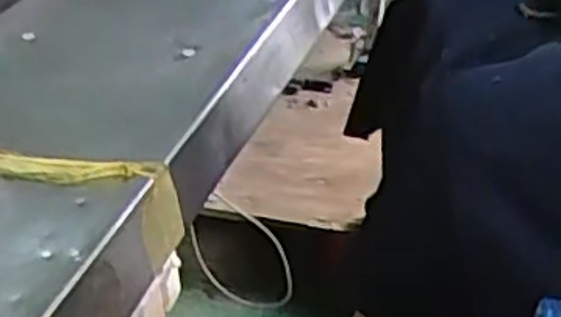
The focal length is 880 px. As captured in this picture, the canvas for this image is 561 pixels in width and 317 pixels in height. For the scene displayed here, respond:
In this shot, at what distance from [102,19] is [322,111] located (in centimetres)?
107.3

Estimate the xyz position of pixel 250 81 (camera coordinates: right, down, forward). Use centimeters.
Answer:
(-2.1, -5.5, 62.7)

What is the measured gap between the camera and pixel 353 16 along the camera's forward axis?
2.450m

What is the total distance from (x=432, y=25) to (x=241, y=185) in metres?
0.601

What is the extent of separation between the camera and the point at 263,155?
1.603m

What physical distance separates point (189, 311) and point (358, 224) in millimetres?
307

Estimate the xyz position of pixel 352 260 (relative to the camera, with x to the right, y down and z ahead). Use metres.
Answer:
(0.108, 0.153, 1.328)

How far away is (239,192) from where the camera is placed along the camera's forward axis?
4.922 ft

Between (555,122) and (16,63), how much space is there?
0.544m

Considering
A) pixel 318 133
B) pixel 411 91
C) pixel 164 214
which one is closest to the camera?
pixel 164 214

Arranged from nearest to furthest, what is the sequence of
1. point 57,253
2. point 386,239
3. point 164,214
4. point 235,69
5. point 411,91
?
point 57,253
point 164,214
point 235,69
point 411,91
point 386,239

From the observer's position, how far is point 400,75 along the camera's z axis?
1.013m

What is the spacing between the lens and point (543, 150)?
0.951 metres

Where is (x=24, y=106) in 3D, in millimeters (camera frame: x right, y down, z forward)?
(-188, -38, 640)

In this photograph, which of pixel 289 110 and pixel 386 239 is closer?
pixel 386 239

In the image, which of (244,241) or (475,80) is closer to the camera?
(475,80)

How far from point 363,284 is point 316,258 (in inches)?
3.16

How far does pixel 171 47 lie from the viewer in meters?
0.629

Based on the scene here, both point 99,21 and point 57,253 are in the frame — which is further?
point 99,21

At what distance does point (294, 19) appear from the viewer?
2.229ft

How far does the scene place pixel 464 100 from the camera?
97.5cm

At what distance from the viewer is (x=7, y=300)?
40.2 cm

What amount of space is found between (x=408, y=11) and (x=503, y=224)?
29.7cm
